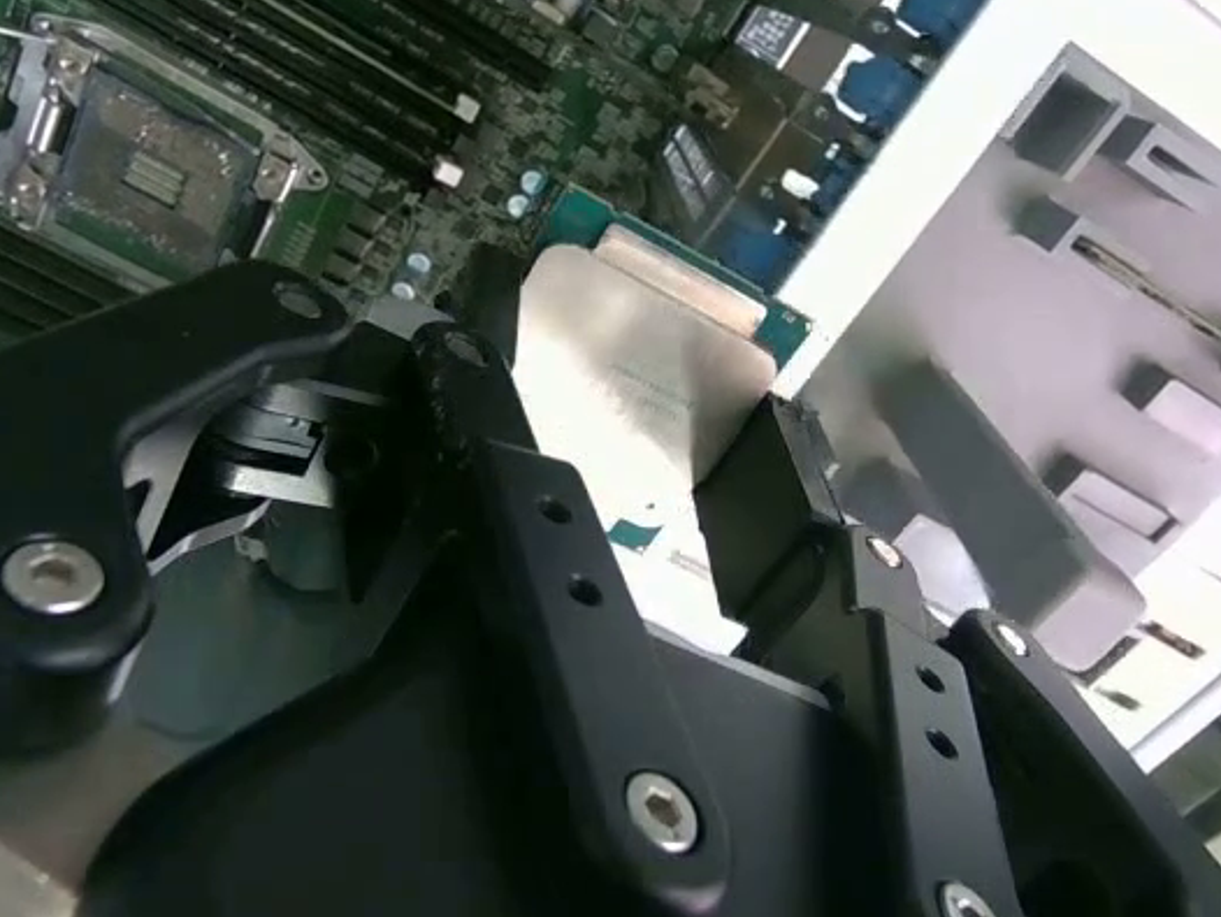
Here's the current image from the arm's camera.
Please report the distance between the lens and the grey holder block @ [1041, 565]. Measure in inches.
10.0 in.
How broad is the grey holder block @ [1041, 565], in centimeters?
2.9 cm.
